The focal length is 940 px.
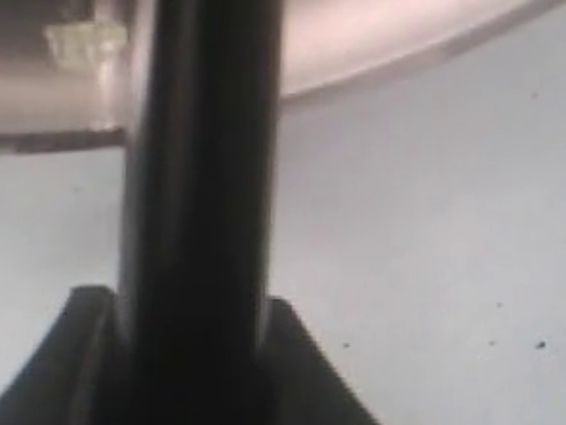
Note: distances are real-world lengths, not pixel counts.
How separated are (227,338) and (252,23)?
0.035 metres

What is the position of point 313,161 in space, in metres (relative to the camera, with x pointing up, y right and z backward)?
(0.008, 0.005, -0.146)

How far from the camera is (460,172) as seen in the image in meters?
0.156

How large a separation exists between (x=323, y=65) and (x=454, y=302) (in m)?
0.056

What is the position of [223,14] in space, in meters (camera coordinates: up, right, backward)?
(0.021, -0.006, -0.100)

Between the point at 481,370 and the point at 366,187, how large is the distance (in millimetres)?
52

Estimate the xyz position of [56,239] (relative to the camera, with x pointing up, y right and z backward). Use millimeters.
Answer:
(-4, -34, -140)

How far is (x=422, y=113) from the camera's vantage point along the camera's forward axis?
14.7cm

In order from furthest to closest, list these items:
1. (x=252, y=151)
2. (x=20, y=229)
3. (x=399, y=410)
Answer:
(x=399, y=410) → (x=20, y=229) → (x=252, y=151)

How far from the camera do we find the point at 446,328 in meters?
0.175

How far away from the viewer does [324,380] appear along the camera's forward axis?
0.328 ft

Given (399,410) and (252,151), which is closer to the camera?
(252,151)

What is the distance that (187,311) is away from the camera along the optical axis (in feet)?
0.341

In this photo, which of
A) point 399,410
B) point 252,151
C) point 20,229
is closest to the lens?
point 252,151

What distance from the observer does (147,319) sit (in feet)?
0.343

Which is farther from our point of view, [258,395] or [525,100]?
[525,100]

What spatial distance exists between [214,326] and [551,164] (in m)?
0.080

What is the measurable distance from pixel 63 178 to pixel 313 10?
0.142ft

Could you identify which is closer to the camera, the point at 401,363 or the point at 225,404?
the point at 225,404

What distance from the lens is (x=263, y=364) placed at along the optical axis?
105 millimetres

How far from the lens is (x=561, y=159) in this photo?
6.36 inches

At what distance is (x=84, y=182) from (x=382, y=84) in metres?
0.047

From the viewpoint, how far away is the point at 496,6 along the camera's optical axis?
0.140 metres
